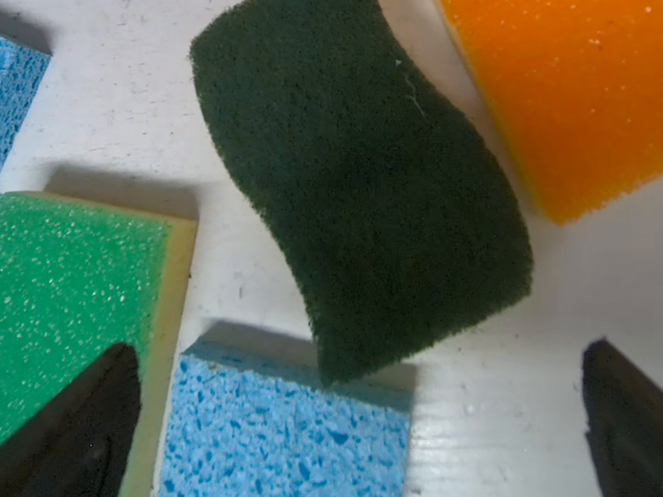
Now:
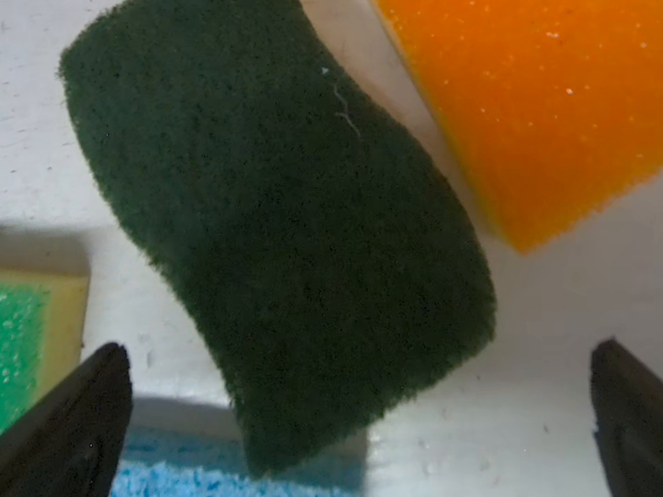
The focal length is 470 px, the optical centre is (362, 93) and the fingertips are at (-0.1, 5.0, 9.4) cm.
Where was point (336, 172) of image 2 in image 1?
[404, 144]
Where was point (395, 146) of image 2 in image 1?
[453, 127]
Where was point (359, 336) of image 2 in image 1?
[415, 278]
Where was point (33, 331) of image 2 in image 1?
[159, 254]
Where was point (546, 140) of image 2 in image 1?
[583, 130]
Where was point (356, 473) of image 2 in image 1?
[406, 401]
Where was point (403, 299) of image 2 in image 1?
[454, 252]
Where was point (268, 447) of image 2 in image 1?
[337, 359]
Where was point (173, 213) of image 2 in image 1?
[273, 168]
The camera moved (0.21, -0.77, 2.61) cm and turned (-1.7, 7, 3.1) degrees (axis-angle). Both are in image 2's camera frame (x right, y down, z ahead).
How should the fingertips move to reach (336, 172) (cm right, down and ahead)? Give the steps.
Match in image 1: (404, 144)
Lens distortion: small
Without the rotation = (404, 144) rotated by (1.7, -7, -3.1) degrees = (349, 129)
Shift in y = 129 - 172 = -43 px
Pixels from centre = 129 - 93 = 36 px
Depth = (focal length × move down - pixels from centre × move ahead) / shift = (470 × (-0.77) - 36 × 2.61) / (-43) = (-361.9 - 93.96) / (-43) = -455.86 / (-43) = 10.6 cm
Right of the camera = (x - centre x) × depth / focal length = (336 - 362) × 10.6 / 470 = -0.6 cm
Down from the camera = (y - centre y) × depth / focal length = (172 - 93) × 10.6 / 470 = 1.8 cm
Offset = (right, down, depth) - fingertips = (-0.6, 1.8, 10.6) - (-0.1, 5.0, 9.4) = (-0.5, -3.2, 1.2) cm
Between the fingers? no
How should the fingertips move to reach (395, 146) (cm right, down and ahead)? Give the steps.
Match in image 1: (453, 127)
Lens distortion: small
Without the rotation = (453, 127) rotated by (1.7, -7, -3.1) degrees = (396, 109)
Shift in y = 109 - 146 = -37 px
Pixels from centre = 109 - 93 = 16 px
Depth = (focal length × move down - pixels from centre × move ahead) / shift = (470 × (-0.77) - 16 × 2.61) / (-37) = (-361.9 - 41.76) / (-37) = -403.66 / (-37) = 10.9 cm
Right of the camera = (x - centre x) × depth / focal length = (395 - 362) × 10.9 / 470 = 0.8 cm
Down from the camera = (y - centre y) × depth / focal length = (146 - 93) × 10.9 / 470 = 1.2 cm
Offset = (right, down, depth) - fingertips = (0.8, 1.2, 10.9) - (-0.1, 5.0, 9.4) = (0.9, -3.8, 1.5) cm
Between the fingers? no
